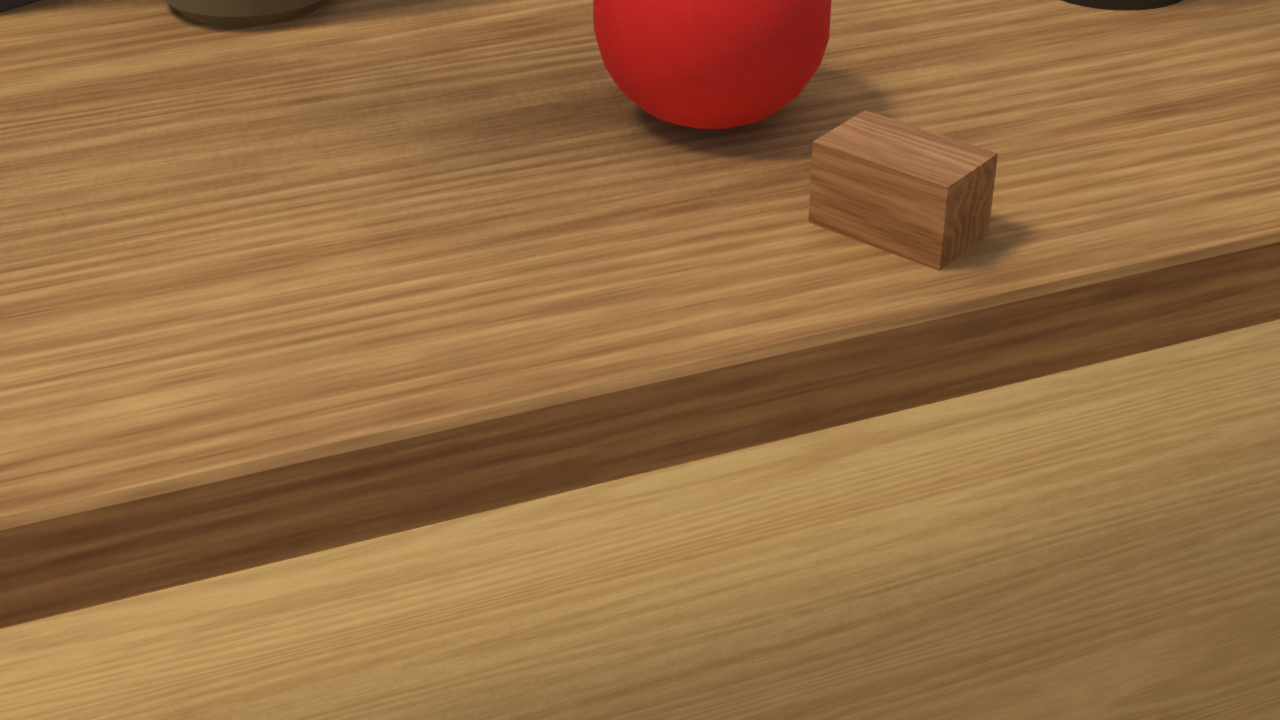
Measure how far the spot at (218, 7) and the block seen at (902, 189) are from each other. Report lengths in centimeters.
~26.1 centimetres
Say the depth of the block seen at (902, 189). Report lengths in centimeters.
47.5 centimetres, roughly.
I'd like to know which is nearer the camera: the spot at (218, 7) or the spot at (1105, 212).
The spot at (1105, 212) sits closer.
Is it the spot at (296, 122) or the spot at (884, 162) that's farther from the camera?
That would be the spot at (296, 122).
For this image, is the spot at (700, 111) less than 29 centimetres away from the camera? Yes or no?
no
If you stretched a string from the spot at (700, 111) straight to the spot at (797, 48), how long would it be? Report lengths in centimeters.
They're about 3.3 centimetres apart.
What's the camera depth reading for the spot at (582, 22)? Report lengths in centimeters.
I'd say 62.1 centimetres.
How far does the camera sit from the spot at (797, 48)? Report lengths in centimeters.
Around 51.9 centimetres.
